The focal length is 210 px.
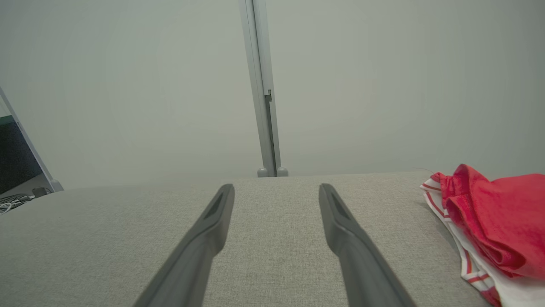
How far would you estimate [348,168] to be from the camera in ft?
2.353

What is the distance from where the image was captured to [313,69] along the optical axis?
1.961ft

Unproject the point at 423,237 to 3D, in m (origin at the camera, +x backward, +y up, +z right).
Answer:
(-0.235, -0.075, 0.170)

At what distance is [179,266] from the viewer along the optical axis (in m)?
0.063

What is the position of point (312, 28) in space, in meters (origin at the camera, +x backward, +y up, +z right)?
(-0.555, 0.378, 0.106)

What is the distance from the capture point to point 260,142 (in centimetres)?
72.0

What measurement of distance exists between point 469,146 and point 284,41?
63.6 cm

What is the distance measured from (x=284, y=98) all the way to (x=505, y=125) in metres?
0.650

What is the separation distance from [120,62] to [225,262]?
0.756 metres

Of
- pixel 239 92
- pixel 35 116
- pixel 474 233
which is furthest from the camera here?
pixel 35 116

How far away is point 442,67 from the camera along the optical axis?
1.799 ft

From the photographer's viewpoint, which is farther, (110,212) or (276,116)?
(276,116)

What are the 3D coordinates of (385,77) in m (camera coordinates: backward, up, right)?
(-0.580, 0.261, 0.313)

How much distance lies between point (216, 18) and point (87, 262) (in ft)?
2.066

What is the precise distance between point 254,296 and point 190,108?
0.651 m

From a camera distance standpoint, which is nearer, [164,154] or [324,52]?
[324,52]

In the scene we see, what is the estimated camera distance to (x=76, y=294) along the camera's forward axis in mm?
210

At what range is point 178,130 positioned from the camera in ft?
2.418

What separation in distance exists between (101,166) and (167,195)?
0.686m

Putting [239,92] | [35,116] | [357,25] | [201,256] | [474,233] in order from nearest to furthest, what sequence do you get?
[201,256]
[474,233]
[357,25]
[239,92]
[35,116]

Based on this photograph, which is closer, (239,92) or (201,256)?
(201,256)

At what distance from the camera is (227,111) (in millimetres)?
686

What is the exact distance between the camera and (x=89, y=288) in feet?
0.705
